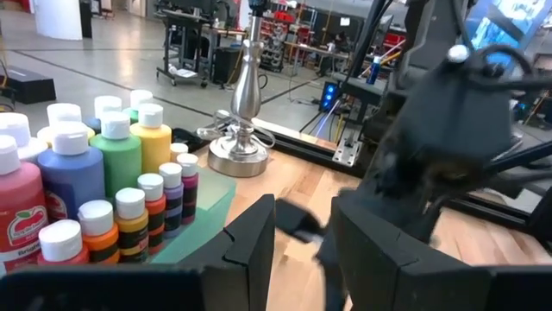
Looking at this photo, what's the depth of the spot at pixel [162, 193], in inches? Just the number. 12.9
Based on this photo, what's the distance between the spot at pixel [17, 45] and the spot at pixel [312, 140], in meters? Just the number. 5.121
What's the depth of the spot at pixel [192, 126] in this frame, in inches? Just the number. 110.8
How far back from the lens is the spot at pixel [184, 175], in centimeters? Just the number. 36.6
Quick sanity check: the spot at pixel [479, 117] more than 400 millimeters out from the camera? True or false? False.
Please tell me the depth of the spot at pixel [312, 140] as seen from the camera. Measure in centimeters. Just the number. 79.8
